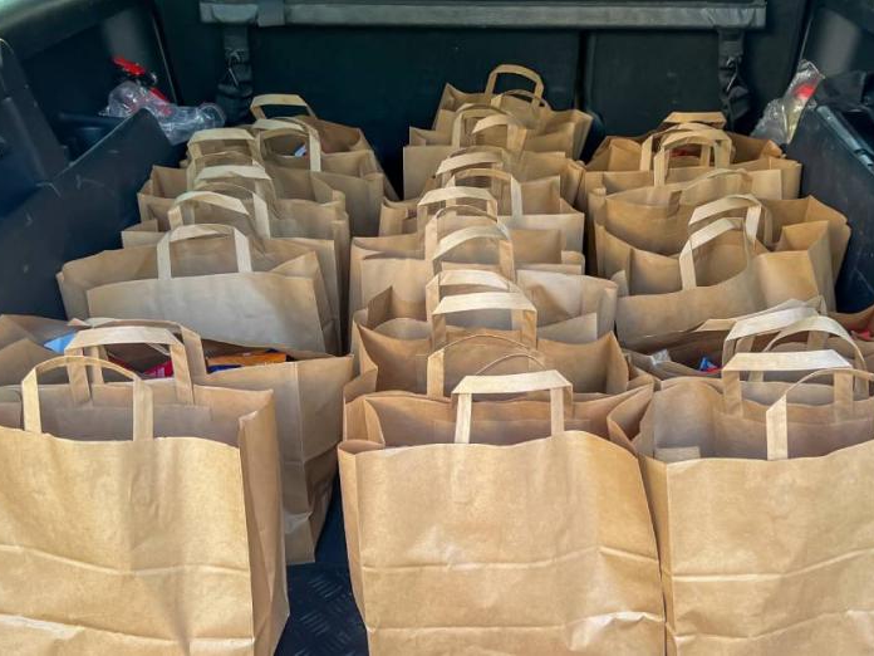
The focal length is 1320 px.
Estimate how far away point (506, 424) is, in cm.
120.4
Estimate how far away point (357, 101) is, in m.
2.034
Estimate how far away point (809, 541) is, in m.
1.118
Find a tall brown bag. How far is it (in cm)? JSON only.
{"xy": [286, 385], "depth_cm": 128.4}
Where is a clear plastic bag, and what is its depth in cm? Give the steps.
Position in the image: (163, 111)
Opposite edges: (108, 97), (222, 125)
Size in the image = sqrt((222 - 108)**2 + (125 - 97)**2) = 117 px
Real size ~ 17.0 cm
Depth = focal length * real size / size in the image = 1320 * 17.0 / 117 = 191.8 cm
